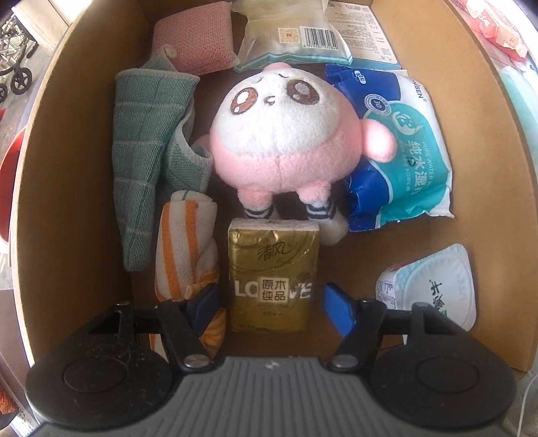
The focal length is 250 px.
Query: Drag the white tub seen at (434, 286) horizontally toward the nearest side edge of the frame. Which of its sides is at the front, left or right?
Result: right
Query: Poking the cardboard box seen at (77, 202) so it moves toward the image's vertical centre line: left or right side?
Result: left
